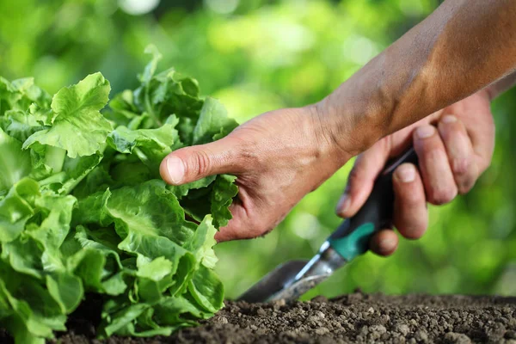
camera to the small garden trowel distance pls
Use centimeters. 90.1
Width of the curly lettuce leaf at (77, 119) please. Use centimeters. 6.2
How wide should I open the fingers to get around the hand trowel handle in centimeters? 3.3
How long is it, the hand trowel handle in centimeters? 12.8
